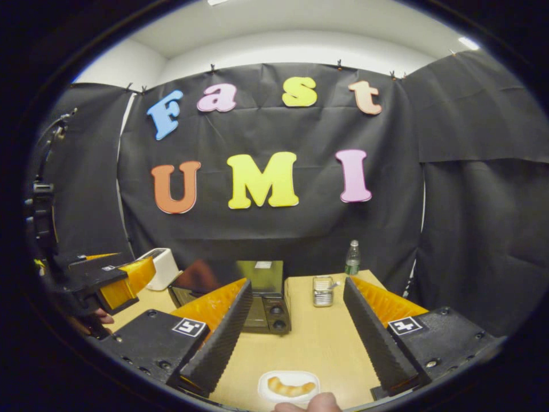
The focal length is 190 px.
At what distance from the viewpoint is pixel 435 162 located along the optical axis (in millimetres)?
692

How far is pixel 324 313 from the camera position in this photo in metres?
0.52

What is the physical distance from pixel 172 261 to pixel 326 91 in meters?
1.37

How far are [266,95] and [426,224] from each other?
126.8cm

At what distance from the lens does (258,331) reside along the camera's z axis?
44.2 cm

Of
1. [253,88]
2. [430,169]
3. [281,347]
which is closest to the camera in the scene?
[281,347]

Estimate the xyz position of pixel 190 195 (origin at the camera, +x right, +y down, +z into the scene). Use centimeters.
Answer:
(-43.6, -6.0, 87.9)

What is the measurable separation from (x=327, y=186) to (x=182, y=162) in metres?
0.77

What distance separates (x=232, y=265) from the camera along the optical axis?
592mm

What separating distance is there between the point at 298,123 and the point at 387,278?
3.811 feet

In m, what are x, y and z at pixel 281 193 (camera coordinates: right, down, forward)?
(0.035, -0.073, 0.920)

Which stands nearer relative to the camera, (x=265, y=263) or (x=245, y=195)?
(x=265, y=263)

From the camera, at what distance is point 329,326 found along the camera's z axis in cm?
44.5

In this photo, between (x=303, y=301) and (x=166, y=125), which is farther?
(x=166, y=125)

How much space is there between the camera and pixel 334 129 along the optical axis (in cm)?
87.7

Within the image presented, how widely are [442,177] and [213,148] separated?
123.3 cm

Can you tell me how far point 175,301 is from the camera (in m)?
0.43

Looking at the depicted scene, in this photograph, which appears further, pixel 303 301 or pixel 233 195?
pixel 233 195

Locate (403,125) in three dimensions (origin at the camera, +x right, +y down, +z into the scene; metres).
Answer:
(0.788, -0.596, 0.830)

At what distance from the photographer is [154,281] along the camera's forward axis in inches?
24.46

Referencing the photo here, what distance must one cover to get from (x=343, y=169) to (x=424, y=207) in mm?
590

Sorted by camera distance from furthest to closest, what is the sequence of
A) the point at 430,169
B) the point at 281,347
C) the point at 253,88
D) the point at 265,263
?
the point at 253,88 → the point at 430,169 → the point at 265,263 → the point at 281,347

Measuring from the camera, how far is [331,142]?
885mm
